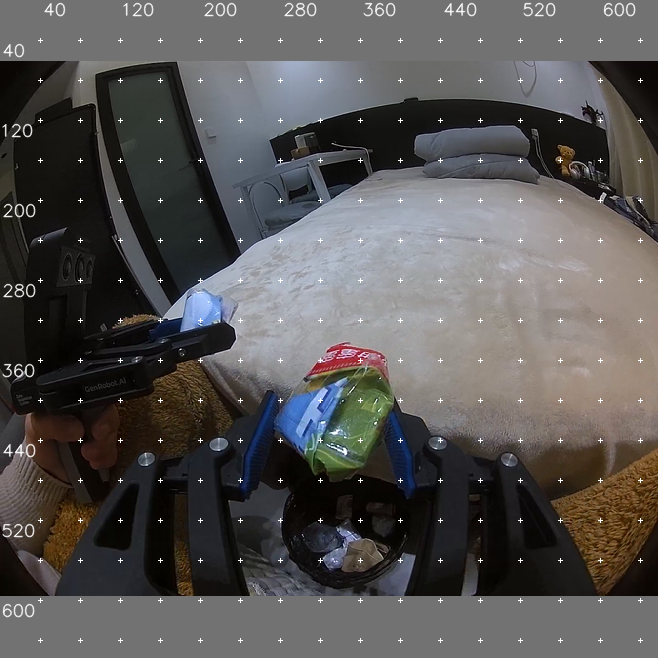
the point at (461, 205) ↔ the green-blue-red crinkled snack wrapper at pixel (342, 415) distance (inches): 25.9
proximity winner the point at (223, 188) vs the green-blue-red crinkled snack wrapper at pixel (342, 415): green-blue-red crinkled snack wrapper at pixel (342, 415)
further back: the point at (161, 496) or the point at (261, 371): point at (261, 371)
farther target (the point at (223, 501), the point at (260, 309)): point at (260, 309)
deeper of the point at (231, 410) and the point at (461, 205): point at (461, 205)
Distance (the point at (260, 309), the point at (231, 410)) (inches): 6.2
